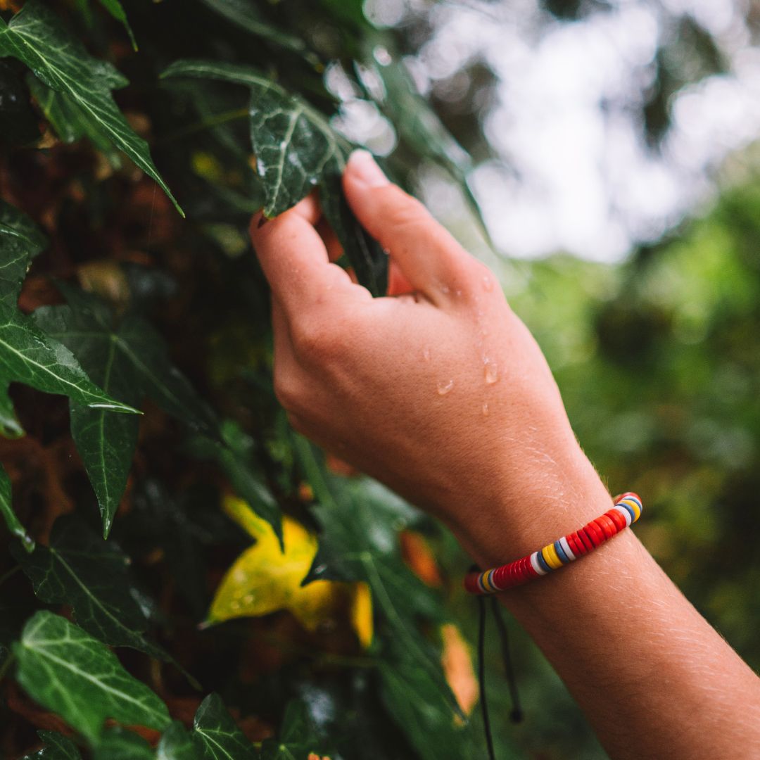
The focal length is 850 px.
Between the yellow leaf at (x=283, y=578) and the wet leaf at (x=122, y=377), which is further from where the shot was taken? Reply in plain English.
Given the wet leaf at (x=122, y=377) and the yellow leaf at (x=283, y=578), the farther one from the lens is the yellow leaf.
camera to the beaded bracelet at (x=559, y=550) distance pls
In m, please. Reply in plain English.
The z-distance from the camera to the beaded bracelet at (x=559, y=550) is 0.287m.
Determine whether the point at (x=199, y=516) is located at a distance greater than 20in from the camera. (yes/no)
No.
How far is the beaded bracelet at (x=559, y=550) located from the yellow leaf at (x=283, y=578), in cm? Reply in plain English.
Measured in 3D, the distance from the beaded bracelet at (x=559, y=550) to the yellow leaf at (x=283, y=578) is 15.0cm.
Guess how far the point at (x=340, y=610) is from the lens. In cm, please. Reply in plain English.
The z-distance from the camera to the point at (x=340, y=610) is 42.9cm.
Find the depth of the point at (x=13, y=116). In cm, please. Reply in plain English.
The z-distance from the camera to the point at (x=13, y=116) is 29.9cm.
